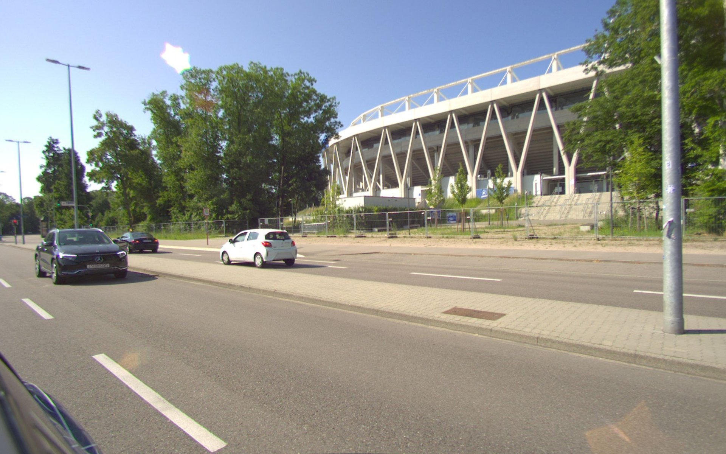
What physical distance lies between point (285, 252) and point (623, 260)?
1190 cm

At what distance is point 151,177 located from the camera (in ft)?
212

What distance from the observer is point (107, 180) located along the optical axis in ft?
190

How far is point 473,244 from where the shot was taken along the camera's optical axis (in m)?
21.3

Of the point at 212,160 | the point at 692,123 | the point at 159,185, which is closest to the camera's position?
the point at 692,123

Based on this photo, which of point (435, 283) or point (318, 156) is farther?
point (318, 156)

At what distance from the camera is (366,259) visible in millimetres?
18614

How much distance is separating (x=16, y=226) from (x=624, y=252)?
215ft

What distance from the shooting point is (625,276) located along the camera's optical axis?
11.0 metres

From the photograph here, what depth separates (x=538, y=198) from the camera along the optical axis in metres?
58.6

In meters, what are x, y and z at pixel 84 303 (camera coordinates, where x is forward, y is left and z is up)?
(8.03, 5.82, -1.60)

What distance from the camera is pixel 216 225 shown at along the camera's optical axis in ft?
160

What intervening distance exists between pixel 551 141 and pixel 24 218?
3239 inches

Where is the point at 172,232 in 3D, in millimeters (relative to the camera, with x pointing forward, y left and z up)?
(54770, 26903, -903)

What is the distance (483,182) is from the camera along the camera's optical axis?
227 ft

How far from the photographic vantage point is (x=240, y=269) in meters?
13.3

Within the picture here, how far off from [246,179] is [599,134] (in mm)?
39712

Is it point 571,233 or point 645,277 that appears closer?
point 645,277

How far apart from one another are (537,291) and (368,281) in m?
3.93

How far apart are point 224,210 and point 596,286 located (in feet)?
153

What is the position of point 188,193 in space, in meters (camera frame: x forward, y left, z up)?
(52.63, 23.55, 4.38)

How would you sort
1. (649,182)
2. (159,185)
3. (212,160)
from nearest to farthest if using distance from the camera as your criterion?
(649,182) → (212,160) → (159,185)

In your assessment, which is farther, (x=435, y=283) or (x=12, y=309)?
(x=435, y=283)
